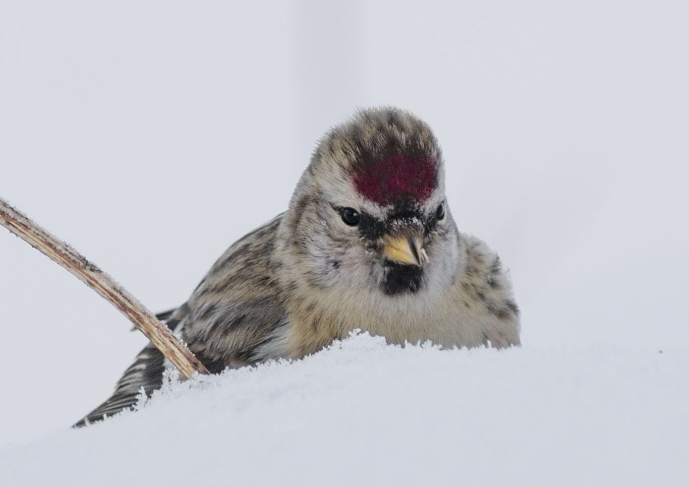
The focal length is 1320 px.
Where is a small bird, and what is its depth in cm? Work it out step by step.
Position in the image: (343, 266)
Edge pixels: (78, 424), (450, 217)
Apparent size = sqrt((450 - 78)^2 + (424 - 217)^2) = 426 px
Physical size ≈ 8.2 cm
Distance = focal length * physical size / apparent size = 1320 * 8.2 / 426 = 25.4 cm
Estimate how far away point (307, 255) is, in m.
0.260
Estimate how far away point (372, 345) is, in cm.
18.9
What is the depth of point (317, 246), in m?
0.259
